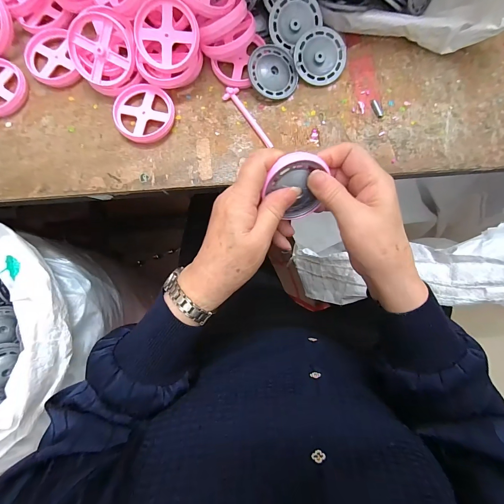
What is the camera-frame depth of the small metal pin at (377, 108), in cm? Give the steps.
Edge pixels: (372, 99), (381, 118)
Actual size parallel to the image plane ≈ 2.4 cm
Apparent size = √((381 - 372)² + (118 - 99)²) = 21 px
Focal length ≈ 280 px
Distance = focal length × actual size / apparent size = 280 × 2.4 / 21 = 32.0 cm
